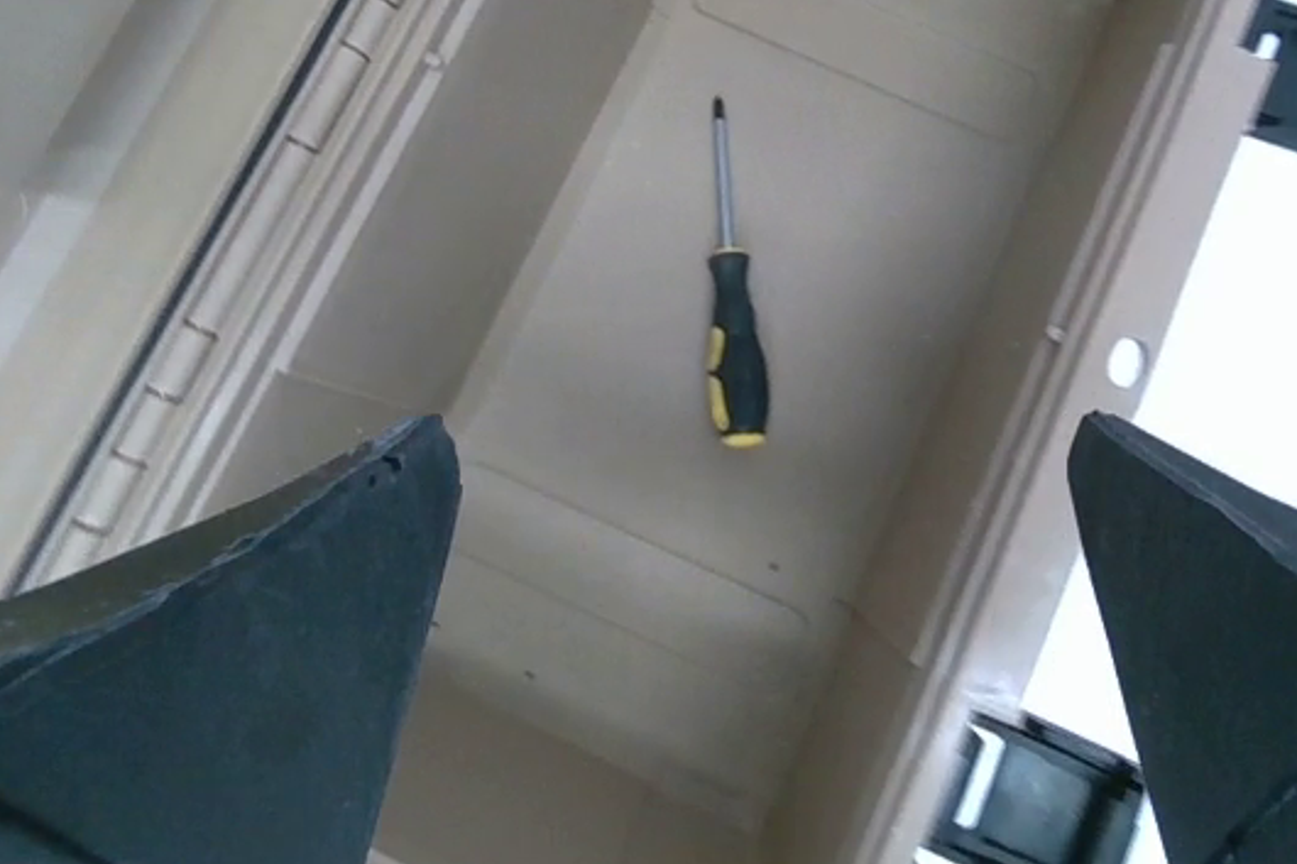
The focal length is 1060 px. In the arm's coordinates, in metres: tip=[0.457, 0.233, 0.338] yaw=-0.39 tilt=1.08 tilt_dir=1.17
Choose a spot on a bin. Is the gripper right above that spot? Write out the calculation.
Bin: pixel (1205, 128)
Where the gripper would land: (750, 496)
Offset right in the picture ≈ 0.131 m
Offset up in the picture ≈ 0.102 m
Picture right, in the arm's axes = (cos(yaw), sin(yaw)) = (cos(-0.39), sin(-0.39)) = (0.925, -0.380)
Picture up, in the arm's axes = (-sin(yaw), cos(yaw)) = (0.380, 0.925)
Move = offset right · picture right + offset up · picture up = 0.131 · (0.925, -0.380) + 0.102 · (0.380, 0.925) = (0.160, 0.045) m
Goal = tip + move = (0.457, 0.233) + (0.160, 0.045) = (0.617, 0.278) m
Distance to move = √(0.160² + 0.045²) = 0.166 m
Lined up (within 0.02 m)? 0.166 ≥ 0.02, so no
